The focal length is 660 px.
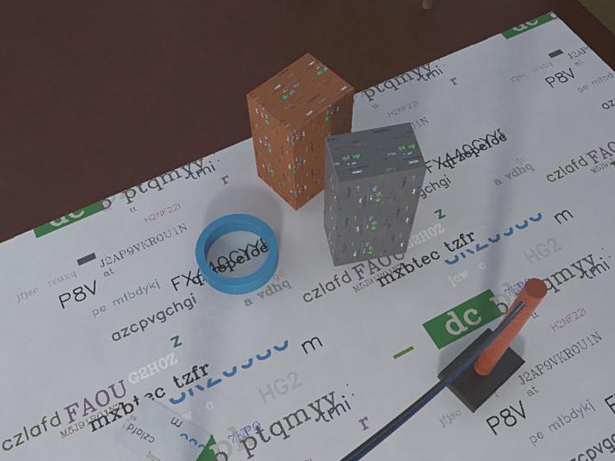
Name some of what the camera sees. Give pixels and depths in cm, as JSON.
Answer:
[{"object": "card", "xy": [162, 438], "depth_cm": 67.8}, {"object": "box", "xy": [371, 192], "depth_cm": 65.2}]

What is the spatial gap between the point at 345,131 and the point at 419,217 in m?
0.143

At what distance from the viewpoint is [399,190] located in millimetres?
660

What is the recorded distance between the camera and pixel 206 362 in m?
0.719

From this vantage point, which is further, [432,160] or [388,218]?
[432,160]

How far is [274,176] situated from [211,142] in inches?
39.83

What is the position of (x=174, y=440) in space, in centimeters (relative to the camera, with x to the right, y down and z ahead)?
(-13.8, 21.8, 67.6)

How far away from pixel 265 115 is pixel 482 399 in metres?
0.378

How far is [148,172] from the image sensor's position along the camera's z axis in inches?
68.00

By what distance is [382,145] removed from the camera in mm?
648

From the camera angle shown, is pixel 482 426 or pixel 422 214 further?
pixel 422 214

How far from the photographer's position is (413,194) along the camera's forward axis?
67.2cm

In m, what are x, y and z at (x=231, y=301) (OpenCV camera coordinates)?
(-0.088, 0.082, 0.756)

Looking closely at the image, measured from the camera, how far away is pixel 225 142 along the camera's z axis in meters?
1.774

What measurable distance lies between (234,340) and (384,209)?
0.729 ft

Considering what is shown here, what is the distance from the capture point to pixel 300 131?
0.694 meters

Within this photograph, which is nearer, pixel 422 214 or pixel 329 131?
pixel 329 131

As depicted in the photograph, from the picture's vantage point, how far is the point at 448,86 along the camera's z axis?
3.011 ft
